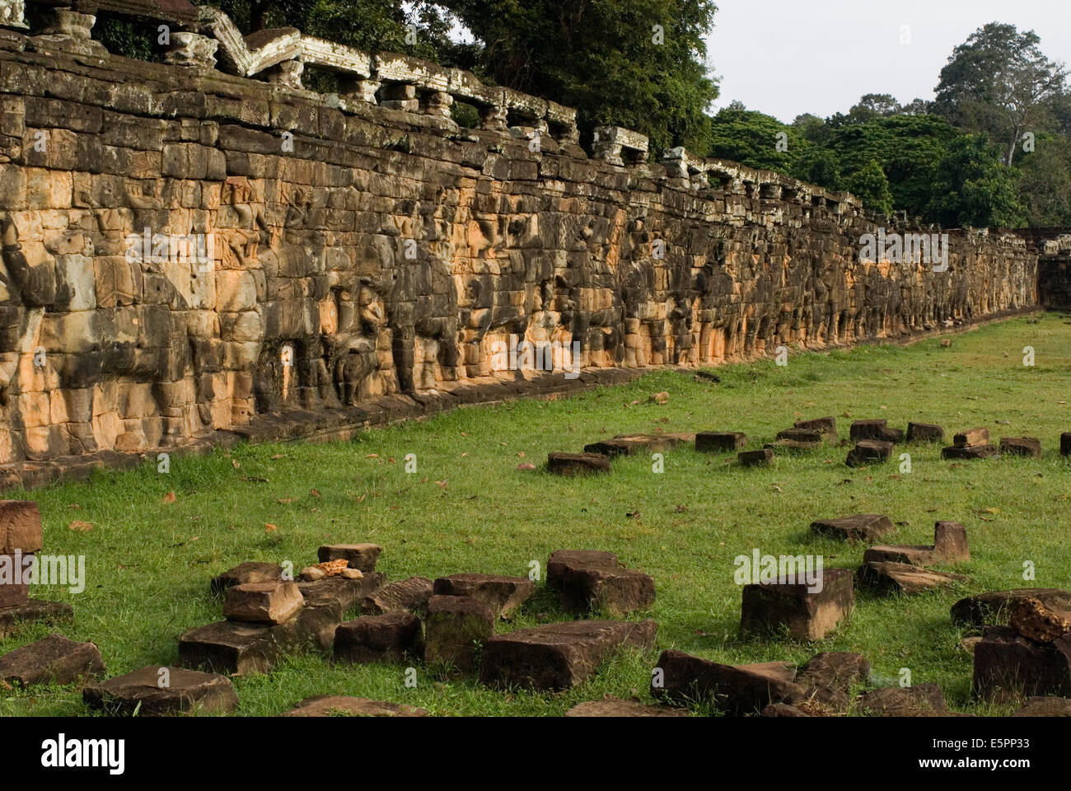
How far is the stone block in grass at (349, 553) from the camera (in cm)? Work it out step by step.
Edges: (319, 547), (377, 560)
Real size ≈ 30.9 cm
Apparent size = sqrt((377 - 319)^2 + (560 - 547)^2) = 59 px
Focal length ≈ 1260 px
Depth = focal length * real size / apparent size = 1260 * 30.9 / 59 = 659.9 cm
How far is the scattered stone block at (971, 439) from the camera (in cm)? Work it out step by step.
Edges: (952, 440), (989, 436)
Real size ≈ 31.6 cm
Apparent size = sqrt((989 - 952)^2 + (440 - 436)^2) = 37 px
Depth = focal length * real size / apparent size = 1260 * 31.6 / 37 = 1076.1 cm
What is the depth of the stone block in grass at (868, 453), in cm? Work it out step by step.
Edges: (846, 456), (892, 448)
Real size ≈ 37.5 cm
Apparent size = sqrt((892 - 846)^2 + (456 - 448)^2) = 47 px
Depth = focal length * real size / apparent size = 1260 * 37.5 / 47 = 1005.3 cm
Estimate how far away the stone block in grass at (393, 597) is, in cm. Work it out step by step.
Edges: (366, 595), (433, 594)
Real size ≈ 31.6 cm
Apparent size = sqrt((433 - 366)^2 + (595 - 594)^2) = 67 px
Depth = focal length * real size / apparent size = 1260 * 31.6 / 67 = 594.3 cm
